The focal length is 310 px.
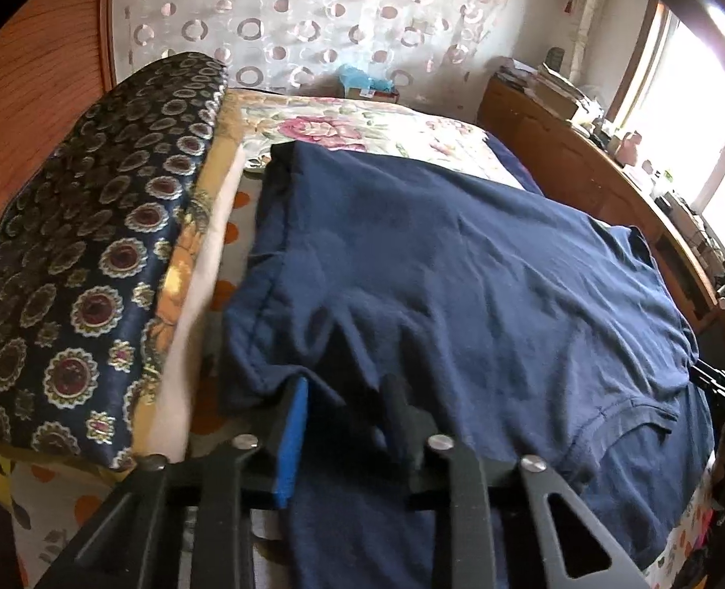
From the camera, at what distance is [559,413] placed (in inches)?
5.46

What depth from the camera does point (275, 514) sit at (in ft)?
0.30

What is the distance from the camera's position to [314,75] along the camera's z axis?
1.46m

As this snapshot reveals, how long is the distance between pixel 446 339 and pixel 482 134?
1.34 m

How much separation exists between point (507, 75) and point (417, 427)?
225.7cm

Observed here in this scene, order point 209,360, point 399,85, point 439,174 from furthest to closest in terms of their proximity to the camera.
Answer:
point 399,85
point 439,174
point 209,360

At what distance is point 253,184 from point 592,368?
27.4cm

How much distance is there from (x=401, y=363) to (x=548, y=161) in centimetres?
178.4

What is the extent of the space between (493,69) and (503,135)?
50.9 centimetres

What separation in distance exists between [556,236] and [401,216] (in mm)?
184

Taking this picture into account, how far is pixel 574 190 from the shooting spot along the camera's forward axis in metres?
1.26

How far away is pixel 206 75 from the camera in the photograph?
7.17 inches

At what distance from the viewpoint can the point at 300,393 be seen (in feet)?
0.34

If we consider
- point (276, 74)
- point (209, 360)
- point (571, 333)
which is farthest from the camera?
point (276, 74)

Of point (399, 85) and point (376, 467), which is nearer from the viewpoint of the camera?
point (376, 467)

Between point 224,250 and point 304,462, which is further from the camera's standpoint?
point 224,250

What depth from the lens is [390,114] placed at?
3.498 feet

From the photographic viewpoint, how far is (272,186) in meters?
0.19

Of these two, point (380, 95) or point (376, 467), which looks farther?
point (380, 95)

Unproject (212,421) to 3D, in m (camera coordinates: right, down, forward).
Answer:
(-0.060, 0.051, 0.107)

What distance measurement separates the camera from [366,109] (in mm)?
1059

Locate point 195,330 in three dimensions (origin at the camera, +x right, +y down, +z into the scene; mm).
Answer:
(-72, 15, 119)

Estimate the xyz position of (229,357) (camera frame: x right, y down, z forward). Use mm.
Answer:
(-51, 24, 110)
